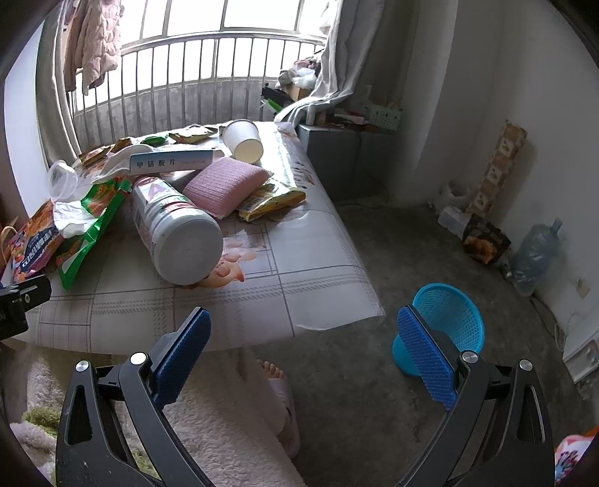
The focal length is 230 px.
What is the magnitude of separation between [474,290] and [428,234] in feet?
1.35

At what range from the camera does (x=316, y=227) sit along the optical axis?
0.27m

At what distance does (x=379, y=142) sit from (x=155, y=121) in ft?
6.36

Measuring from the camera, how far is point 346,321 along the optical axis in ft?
0.63

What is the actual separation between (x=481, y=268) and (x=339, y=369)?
1.01m

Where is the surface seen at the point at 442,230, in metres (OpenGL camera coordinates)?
(0.840, 0.106, -1.203)

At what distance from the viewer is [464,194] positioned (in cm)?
127.6

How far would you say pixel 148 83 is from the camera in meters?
1.30

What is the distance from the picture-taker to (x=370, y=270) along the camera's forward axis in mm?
899

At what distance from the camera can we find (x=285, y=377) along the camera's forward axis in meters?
0.56

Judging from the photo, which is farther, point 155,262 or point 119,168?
point 119,168

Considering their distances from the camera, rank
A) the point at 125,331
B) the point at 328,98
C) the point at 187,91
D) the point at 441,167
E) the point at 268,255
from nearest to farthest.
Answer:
the point at 125,331
the point at 268,255
the point at 328,98
the point at 441,167
the point at 187,91

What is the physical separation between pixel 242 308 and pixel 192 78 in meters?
2.21

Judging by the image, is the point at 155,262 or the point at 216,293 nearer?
the point at 155,262

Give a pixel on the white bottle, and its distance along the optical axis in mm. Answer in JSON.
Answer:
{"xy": [176, 232], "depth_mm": 158}

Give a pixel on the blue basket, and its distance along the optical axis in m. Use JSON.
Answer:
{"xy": [446, 318], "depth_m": 0.624}

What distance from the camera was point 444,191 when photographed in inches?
52.30

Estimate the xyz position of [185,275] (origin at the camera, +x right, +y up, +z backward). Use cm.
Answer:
(-9.8, -2.4, -17.7)

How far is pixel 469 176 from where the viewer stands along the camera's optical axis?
1.26 meters
